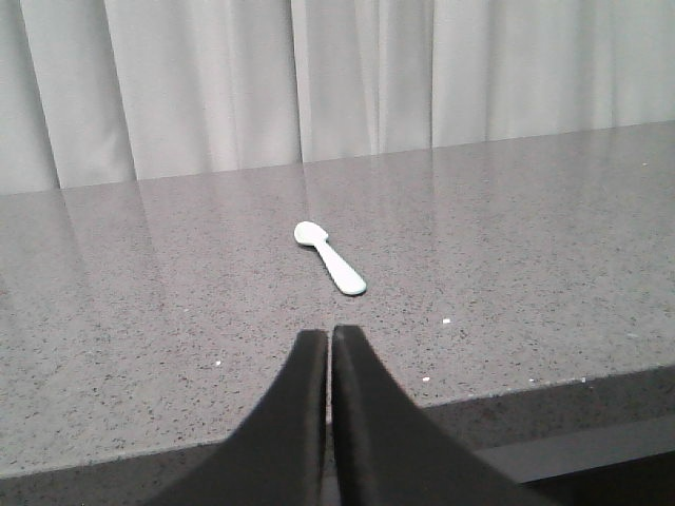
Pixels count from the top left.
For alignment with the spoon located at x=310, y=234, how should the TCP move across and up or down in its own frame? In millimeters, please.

left: 8 millimeters, down: 126 millimeters

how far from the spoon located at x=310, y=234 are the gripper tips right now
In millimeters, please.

approximately 409 millimeters

